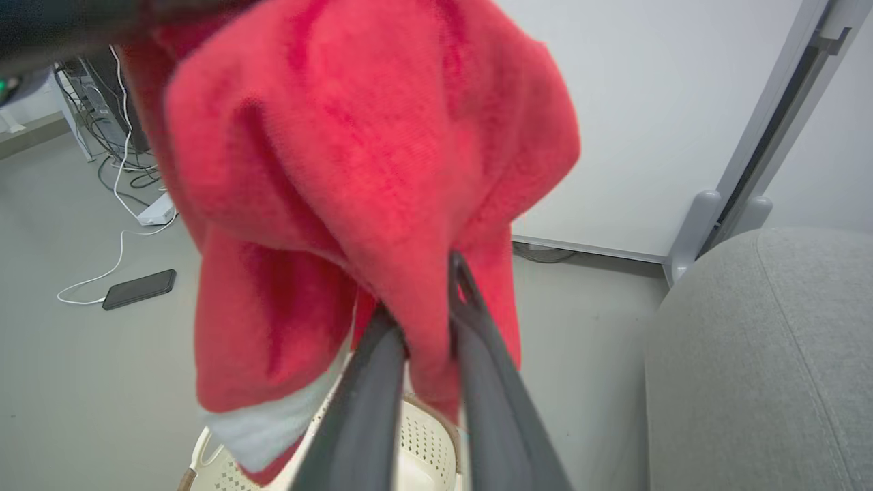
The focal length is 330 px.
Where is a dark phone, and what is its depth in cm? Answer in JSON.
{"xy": [140, 288], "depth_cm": 80.5}
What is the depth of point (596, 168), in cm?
60.1
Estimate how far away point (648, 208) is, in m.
0.61
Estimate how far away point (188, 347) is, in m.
0.67
